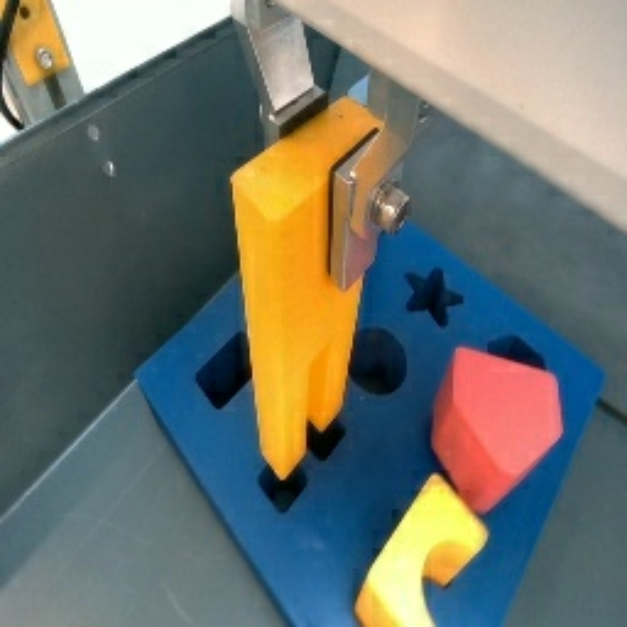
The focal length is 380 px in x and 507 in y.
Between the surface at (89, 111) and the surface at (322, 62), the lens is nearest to the surface at (89, 111).
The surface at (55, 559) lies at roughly twenty-four centimetres from the camera.
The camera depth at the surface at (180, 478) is twenty-seven centimetres.
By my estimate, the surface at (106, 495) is twenty-six centimetres from the camera.
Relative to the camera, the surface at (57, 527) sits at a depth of twenty-five centimetres.
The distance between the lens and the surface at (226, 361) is twenty-eight centimetres.
